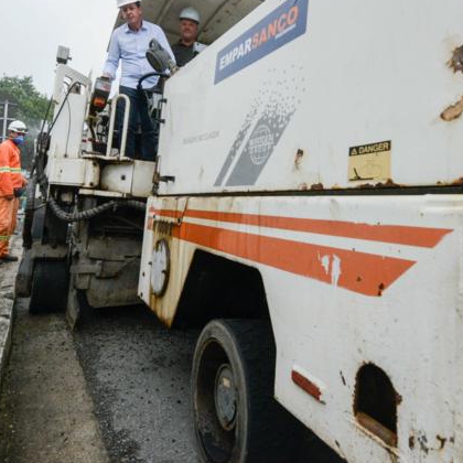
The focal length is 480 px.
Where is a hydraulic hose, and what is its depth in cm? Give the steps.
Pixel: (92, 211)
Edges: (52, 212), (144, 204)
Span in pixels = √((144 − 52)² + (212 − 204)²) = 92 px
True span ≈ 73.2 cm
Depth = focal length × true span ÷ span in pixels = 480 × 73.2 ÷ 92 = 381.9 cm
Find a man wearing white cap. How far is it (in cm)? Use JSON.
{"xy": [135, 71], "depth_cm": 413.3}
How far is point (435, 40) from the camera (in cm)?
156.8
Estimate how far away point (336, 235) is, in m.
1.71
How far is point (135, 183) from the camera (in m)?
3.53
